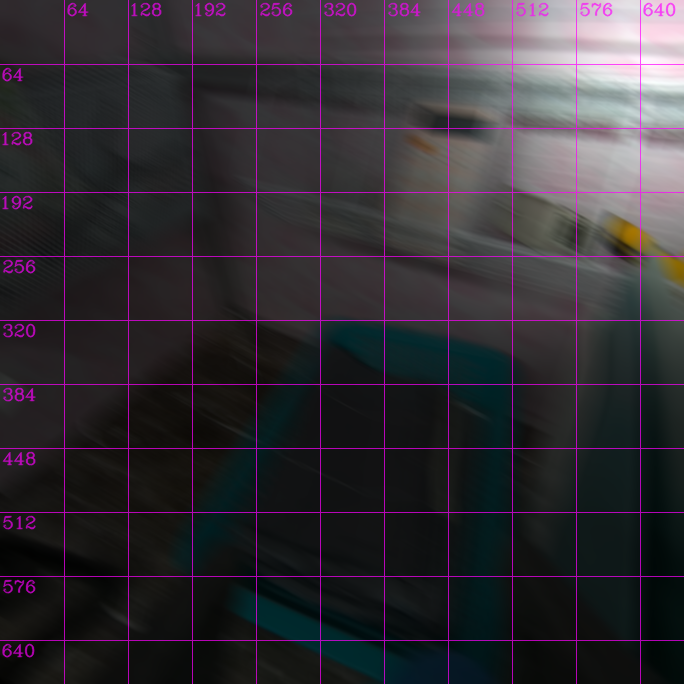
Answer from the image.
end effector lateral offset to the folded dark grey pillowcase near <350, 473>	0.018 meters left.
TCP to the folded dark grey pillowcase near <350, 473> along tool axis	0.249 meters.
